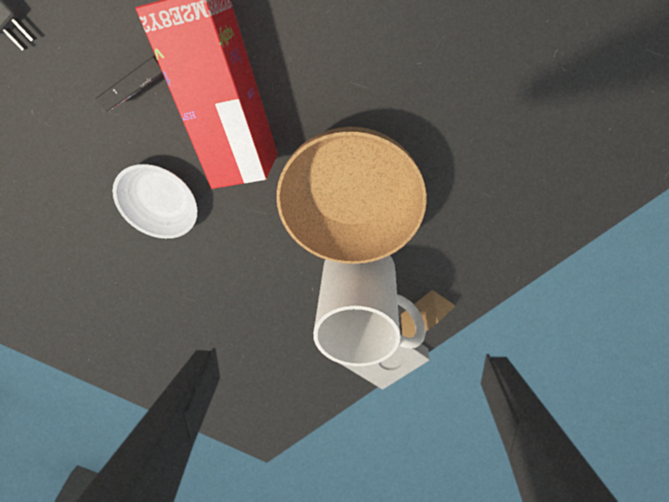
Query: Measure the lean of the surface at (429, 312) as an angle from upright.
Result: Roughly 0°
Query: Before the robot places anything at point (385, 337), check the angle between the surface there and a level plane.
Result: Roughly 90°
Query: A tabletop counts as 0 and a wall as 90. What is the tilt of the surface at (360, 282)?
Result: Roughly 90°
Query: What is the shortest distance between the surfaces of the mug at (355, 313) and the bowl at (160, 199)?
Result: Roughly 14 centimetres
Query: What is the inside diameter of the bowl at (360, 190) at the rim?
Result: Roughly 12 centimetres
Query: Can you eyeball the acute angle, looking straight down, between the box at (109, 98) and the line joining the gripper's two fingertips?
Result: Roughly 29°
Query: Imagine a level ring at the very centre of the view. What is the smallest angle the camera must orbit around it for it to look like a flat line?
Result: Roughly 54°
